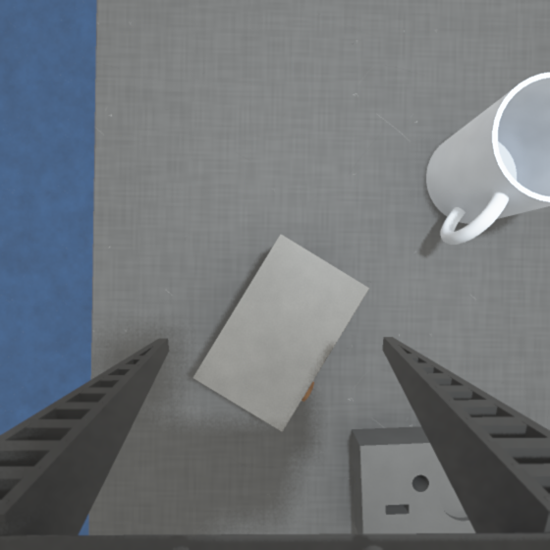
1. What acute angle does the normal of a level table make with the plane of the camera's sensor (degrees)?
89 deg
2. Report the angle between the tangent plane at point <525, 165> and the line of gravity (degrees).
0 deg
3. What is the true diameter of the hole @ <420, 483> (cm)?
1.4 centimeters
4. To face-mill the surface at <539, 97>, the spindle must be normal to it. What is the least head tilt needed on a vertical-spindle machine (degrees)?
90 deg
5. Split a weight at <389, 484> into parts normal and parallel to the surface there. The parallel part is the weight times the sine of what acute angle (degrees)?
0 deg
